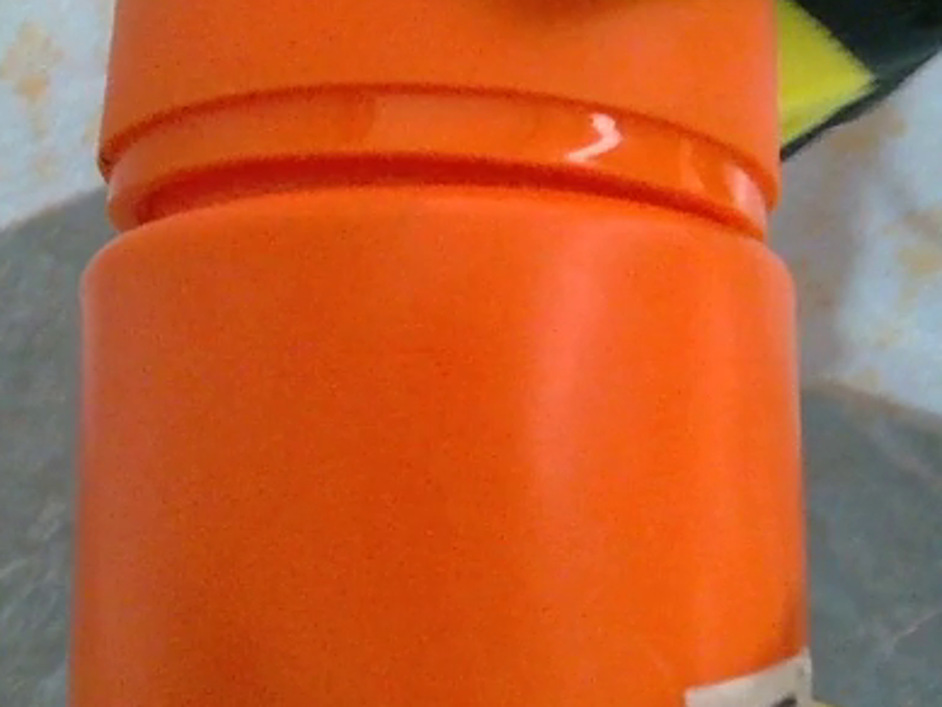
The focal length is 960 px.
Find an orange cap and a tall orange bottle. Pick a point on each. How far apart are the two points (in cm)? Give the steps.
Orange cap: at (316, 10), depth ≈ 5.5 cm
Tall orange bottle: at (439, 444), depth ≈ 5.2 cm
Gap in the image plane ≈ 2.6 cm
Depth gap = 5.5 - 5.2 = 0.3 cm
Total distance = sqrt(gap in the image plane^2 + depth gap^2) = sqrt(2.6^2 + 0.3^2) = 2.6 cm
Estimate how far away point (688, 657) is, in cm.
5.2
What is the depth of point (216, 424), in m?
0.055
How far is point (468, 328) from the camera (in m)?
0.052
